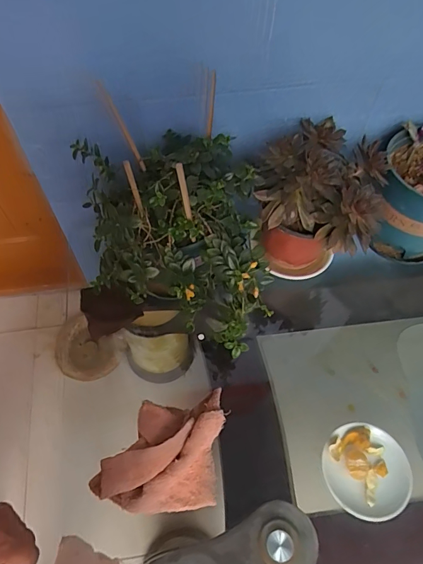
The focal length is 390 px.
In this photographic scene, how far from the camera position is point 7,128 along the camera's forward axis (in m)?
0.82

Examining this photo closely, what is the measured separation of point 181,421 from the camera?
0.59 metres

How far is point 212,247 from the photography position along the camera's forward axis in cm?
54.5

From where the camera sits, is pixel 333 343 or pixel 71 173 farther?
pixel 333 343

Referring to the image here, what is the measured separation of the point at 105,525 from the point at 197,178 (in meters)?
0.82

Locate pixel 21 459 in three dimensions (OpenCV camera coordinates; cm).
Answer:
(-48.7, 45.2, 98.6)

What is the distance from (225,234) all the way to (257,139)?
0.840 ft

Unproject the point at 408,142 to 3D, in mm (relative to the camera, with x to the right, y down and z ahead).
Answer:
(358, -253, 728)

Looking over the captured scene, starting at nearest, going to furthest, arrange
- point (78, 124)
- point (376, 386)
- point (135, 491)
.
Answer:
1. point (135, 491)
2. point (78, 124)
3. point (376, 386)

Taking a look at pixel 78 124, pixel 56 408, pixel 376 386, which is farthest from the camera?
pixel 56 408

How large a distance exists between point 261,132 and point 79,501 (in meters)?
0.93

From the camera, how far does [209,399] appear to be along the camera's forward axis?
0.61 m

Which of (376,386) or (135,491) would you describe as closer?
(135,491)

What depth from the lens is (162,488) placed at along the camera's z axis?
0.56 meters

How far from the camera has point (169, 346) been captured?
3.042 feet

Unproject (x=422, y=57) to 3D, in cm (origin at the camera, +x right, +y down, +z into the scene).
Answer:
(33.5, -35.9, 63.9)

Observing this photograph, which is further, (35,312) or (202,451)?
(35,312)

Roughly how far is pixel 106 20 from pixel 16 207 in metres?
0.67

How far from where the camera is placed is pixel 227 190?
0.59m

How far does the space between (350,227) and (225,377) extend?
37.0 centimetres

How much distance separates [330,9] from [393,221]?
1.172ft

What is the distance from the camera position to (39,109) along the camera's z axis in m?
0.61

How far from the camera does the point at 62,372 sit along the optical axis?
3.604ft
